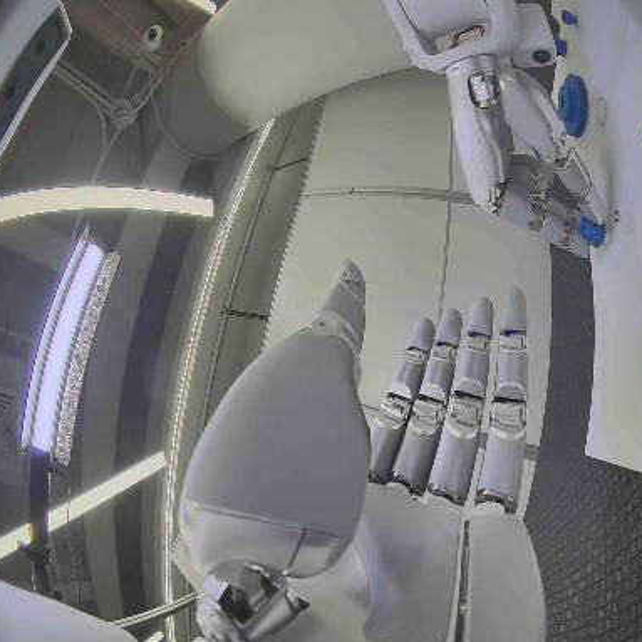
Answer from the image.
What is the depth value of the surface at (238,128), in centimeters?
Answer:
157.2 centimeters.
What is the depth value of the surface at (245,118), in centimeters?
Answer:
147.4 centimeters.
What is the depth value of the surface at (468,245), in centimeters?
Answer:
79.1 centimeters.
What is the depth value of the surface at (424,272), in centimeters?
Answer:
86.7 centimeters.
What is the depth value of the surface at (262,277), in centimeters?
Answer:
173.8 centimeters.
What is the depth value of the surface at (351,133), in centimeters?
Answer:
120.0 centimeters.
